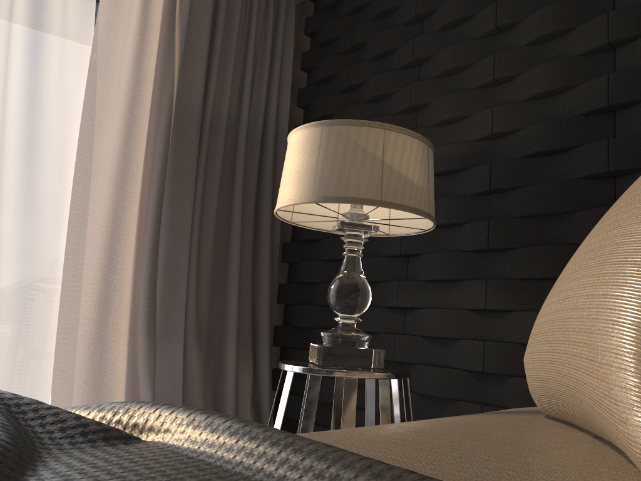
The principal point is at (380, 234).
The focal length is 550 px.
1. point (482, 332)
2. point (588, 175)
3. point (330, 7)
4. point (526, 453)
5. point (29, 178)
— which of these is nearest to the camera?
point (526, 453)

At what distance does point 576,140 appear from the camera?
1.67 m

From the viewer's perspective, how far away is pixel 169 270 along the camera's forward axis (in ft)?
7.42

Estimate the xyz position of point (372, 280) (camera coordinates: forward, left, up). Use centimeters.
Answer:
(219, 3, -18)

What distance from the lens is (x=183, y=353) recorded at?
2287 mm

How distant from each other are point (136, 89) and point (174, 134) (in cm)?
24

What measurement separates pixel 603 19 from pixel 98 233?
191 centimetres

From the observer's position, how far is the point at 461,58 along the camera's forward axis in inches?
80.7

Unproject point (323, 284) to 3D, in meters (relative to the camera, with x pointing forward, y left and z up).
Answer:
(2.42, 0.25, -0.21)

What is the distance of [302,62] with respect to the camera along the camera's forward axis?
9.30ft

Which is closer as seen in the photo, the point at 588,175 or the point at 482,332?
the point at 588,175

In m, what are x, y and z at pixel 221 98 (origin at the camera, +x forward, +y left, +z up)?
(2.58, 0.74, 0.64)

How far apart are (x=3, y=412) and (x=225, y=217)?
2312mm

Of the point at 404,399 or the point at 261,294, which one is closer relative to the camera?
the point at 404,399

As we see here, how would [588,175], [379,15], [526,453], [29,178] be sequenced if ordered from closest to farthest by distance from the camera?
[526,453] → [588,175] → [29,178] → [379,15]

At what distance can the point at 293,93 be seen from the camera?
119 inches

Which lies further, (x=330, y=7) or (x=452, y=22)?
(x=330, y=7)

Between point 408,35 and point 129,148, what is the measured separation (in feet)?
4.02

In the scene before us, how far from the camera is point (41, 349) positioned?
6.37 feet

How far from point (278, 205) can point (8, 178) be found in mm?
1103

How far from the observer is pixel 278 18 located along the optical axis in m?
2.90

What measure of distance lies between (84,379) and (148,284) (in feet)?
1.32

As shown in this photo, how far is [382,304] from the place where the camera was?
2.15 m
